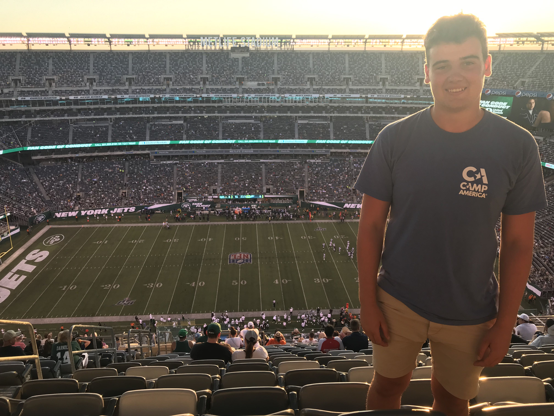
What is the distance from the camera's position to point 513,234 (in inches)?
96.3

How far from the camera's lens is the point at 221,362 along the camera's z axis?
22.3ft

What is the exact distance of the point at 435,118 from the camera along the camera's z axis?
8.09ft

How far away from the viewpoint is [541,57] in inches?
2202

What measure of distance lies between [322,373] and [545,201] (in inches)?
132

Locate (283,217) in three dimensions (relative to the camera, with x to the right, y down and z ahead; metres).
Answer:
(0.78, 1.18, 45.75)

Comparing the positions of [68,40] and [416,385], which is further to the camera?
[68,40]

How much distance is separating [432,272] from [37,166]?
63166 mm

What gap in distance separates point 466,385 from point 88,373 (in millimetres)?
5348

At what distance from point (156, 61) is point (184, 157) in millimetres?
19354

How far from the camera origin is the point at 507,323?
2.38 meters

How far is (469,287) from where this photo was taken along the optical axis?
2369mm

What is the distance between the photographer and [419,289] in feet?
7.97

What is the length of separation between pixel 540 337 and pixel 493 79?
58.6 metres

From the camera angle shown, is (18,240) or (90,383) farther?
(18,240)

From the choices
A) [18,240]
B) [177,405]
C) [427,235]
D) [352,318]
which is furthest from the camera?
[18,240]

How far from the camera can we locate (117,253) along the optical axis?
36.9 metres

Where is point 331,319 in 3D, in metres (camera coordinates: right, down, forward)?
(3.93, 8.04, 26.41)

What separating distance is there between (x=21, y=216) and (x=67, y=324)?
21.6 meters

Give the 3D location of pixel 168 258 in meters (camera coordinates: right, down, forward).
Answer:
(-10.59, 4.98, 35.84)

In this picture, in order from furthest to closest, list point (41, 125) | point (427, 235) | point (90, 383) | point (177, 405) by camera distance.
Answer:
point (41, 125) > point (90, 383) > point (177, 405) > point (427, 235)

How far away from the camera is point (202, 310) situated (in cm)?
2822

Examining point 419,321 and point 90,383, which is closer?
point 419,321
